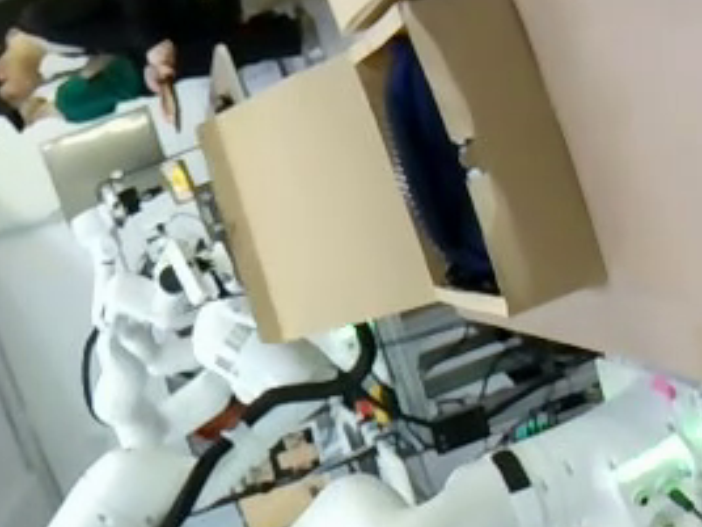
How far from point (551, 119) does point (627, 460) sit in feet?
1.346

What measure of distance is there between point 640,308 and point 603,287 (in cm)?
5.9

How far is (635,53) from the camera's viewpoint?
1.825ft

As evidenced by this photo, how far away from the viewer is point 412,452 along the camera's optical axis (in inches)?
106.62

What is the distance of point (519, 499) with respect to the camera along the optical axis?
0.931 m

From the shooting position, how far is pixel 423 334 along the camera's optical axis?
2607 mm

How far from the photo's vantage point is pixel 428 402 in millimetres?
2657

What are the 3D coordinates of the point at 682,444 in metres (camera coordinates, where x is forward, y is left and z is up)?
(0.937, -0.346, -0.175)

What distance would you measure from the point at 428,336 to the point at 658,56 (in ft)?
6.967

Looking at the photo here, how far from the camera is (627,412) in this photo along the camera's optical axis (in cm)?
98.0

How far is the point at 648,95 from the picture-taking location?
0.560m

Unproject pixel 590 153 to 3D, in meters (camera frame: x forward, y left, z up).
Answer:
(0.670, -0.172, 0.080)

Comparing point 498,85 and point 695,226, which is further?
point 498,85

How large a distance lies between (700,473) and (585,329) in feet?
0.865

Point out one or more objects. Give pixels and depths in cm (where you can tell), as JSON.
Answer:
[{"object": "navy pouch", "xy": [433, 169], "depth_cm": 78.9}, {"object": "box", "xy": [344, 208]}]

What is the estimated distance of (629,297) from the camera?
68.8 centimetres
